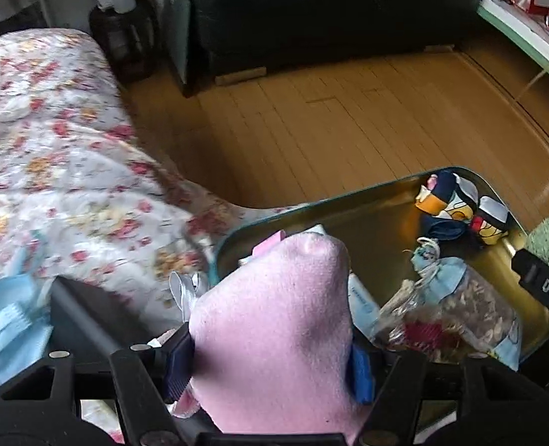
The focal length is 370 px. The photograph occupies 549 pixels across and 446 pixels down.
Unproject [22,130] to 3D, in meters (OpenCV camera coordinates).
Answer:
(-0.320, -0.123, 0.387)

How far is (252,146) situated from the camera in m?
0.899

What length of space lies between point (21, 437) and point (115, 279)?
9.92 inches

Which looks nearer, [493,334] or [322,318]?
[322,318]

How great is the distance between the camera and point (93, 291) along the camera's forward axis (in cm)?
24.8

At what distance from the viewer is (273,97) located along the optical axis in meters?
1.003

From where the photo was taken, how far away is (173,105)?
98.4cm

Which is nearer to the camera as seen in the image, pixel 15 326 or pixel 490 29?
pixel 15 326

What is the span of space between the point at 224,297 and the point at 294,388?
0.038 metres

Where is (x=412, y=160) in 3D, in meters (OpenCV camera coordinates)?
(0.350, -0.161, 0.893)

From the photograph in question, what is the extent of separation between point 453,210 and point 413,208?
0.152 ft

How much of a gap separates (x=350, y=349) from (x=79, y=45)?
627 mm

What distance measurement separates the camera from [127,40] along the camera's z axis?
3.357 ft

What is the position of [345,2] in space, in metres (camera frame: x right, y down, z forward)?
(0.194, -0.605, 0.881)

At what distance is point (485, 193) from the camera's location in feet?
1.134

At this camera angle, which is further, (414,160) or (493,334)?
(414,160)

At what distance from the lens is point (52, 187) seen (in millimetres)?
340

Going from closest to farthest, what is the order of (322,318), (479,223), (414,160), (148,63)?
(322,318) < (479,223) < (414,160) < (148,63)

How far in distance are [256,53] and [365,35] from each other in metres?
0.346

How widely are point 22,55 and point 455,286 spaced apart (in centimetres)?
72.4

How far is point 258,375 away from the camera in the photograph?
0.354 feet

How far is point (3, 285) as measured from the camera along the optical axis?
23.2cm

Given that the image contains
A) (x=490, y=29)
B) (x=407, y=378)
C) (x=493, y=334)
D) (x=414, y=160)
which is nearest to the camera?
(x=407, y=378)
